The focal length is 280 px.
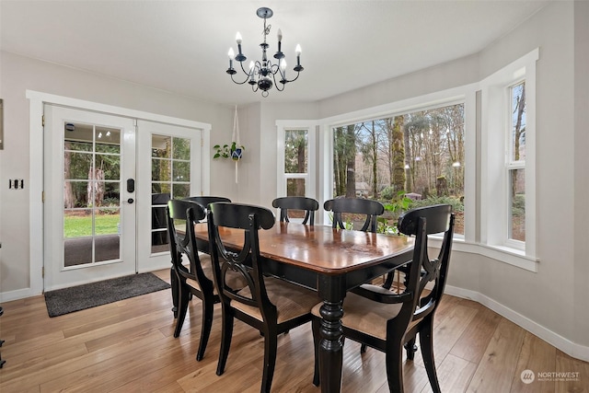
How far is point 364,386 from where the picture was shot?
1561 mm

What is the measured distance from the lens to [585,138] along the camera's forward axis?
1.79m

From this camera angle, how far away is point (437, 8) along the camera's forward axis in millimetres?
2074

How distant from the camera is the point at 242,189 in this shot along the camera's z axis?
4.52 metres

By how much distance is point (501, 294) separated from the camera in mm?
2441

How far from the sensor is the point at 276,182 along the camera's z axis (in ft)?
13.9

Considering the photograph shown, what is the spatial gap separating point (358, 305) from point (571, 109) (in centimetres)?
193

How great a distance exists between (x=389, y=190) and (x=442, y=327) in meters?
1.75

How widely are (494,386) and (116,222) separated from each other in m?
3.89

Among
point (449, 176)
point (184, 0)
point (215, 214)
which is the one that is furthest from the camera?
point (449, 176)

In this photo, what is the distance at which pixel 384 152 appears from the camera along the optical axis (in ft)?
11.9

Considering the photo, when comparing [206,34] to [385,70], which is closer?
[206,34]

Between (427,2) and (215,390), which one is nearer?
(215,390)

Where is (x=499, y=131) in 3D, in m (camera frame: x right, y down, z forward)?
(1.90, -0.61, 2.59)

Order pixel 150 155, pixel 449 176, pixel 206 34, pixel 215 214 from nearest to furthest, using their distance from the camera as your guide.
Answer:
pixel 215 214 < pixel 206 34 < pixel 449 176 < pixel 150 155

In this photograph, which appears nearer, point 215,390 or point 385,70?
point 215,390

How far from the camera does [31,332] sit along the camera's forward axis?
211 cm

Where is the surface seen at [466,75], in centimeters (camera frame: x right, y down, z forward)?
(173, -121, 280)

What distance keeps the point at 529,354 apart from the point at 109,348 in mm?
2831

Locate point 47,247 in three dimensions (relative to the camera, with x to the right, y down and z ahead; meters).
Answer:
(-2.64, 0.54, 2.97)

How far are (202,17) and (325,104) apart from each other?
2264mm

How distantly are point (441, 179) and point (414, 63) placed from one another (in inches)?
50.7

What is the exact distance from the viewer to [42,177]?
9.54ft
